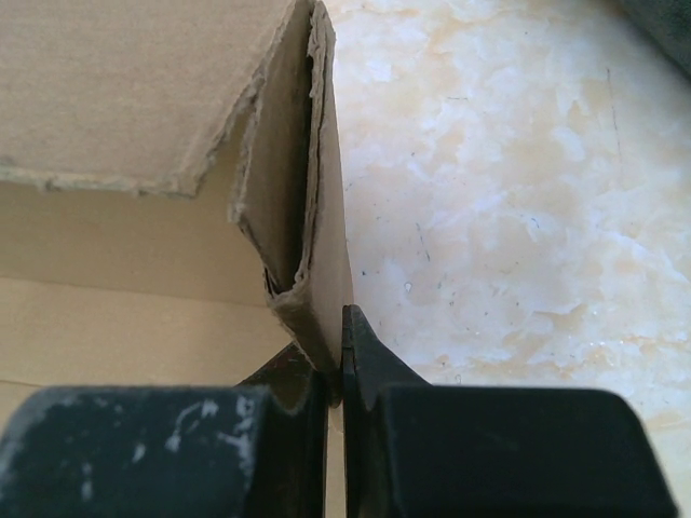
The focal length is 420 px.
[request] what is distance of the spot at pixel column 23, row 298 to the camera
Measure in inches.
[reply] Approximately 9.8in
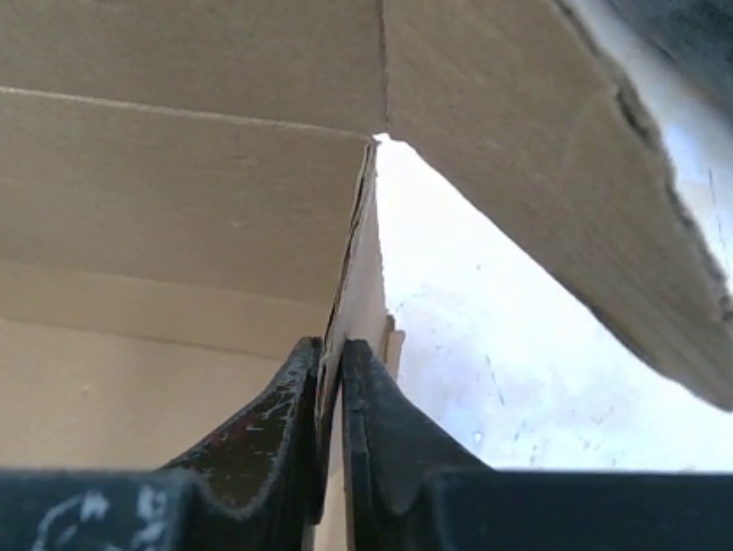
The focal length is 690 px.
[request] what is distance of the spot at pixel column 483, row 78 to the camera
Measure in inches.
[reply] Approximately 4.0in
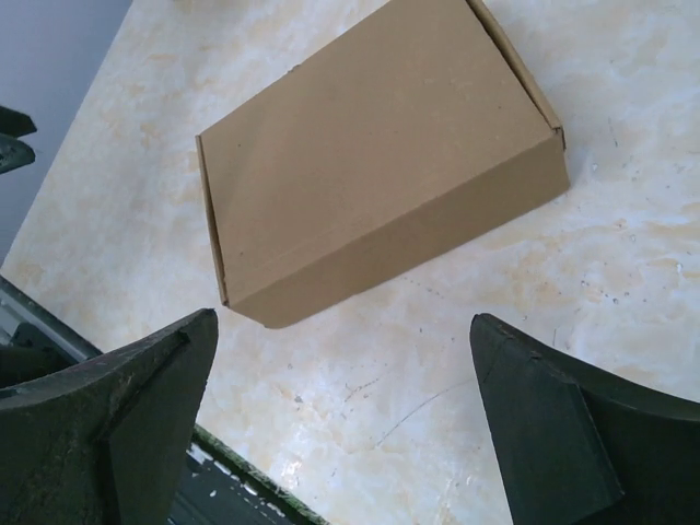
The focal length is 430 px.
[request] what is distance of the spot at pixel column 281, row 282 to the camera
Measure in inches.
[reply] Approximately 12.3in
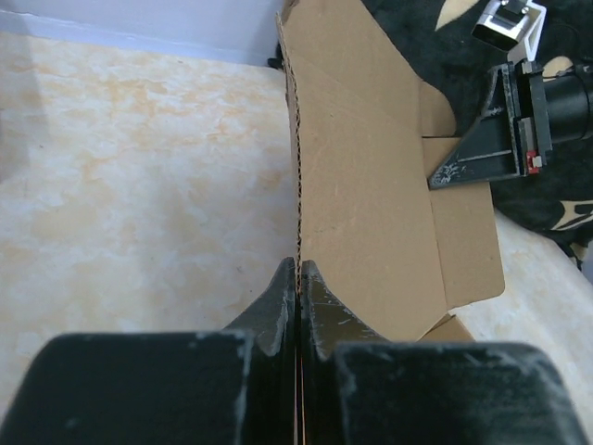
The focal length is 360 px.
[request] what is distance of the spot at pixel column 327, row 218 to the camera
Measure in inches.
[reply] Approximately 7.5in
